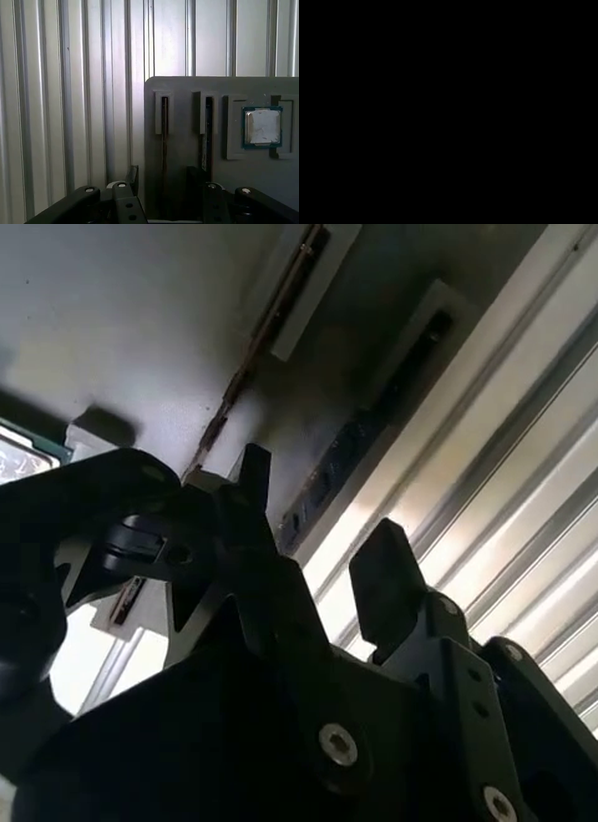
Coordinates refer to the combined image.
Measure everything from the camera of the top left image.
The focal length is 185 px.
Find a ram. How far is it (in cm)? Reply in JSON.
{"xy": [164, 122], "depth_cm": 15.2}
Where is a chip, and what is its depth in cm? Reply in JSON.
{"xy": [261, 127], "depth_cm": 16.0}
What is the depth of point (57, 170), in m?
0.178
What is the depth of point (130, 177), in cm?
13.3
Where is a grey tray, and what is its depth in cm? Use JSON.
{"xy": [187, 88], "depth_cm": 16.6}
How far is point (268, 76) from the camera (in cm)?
17.5
